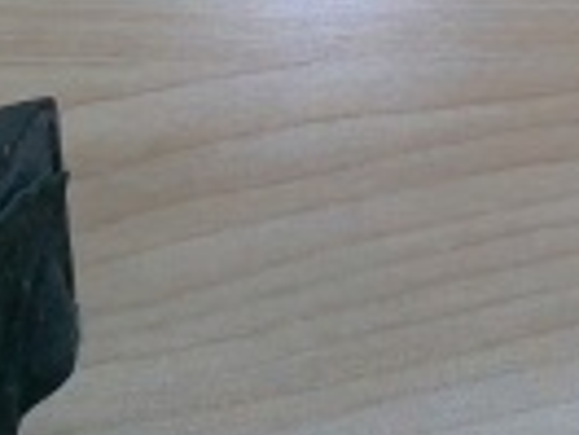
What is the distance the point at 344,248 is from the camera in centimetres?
14.6

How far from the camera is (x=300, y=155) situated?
0.16 meters

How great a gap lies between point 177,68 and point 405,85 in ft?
0.13

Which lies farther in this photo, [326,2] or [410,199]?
[326,2]

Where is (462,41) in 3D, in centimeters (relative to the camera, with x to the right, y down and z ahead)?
(3.3, -3.4, 17.9)

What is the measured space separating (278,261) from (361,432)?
0.03m

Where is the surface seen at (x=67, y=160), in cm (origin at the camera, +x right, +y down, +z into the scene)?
(-3.4, -0.9, 14.9)

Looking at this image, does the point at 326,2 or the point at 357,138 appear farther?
the point at 326,2

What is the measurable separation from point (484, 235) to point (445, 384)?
0.03 m

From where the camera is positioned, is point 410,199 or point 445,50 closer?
point 410,199

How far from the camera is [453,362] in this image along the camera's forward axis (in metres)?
0.14

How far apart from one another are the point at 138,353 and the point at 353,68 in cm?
6.7

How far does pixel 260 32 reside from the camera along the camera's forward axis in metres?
0.17

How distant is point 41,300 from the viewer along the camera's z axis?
9.3cm

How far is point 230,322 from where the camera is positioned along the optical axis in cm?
13.6

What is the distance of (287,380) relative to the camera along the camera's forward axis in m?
0.13

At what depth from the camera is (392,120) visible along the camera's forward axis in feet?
0.54

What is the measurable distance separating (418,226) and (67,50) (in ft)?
0.22

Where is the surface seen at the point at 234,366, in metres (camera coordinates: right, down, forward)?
(-0.007, 0.020, 0.132)

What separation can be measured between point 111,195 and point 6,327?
2.46 inches

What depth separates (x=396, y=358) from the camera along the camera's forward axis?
136mm
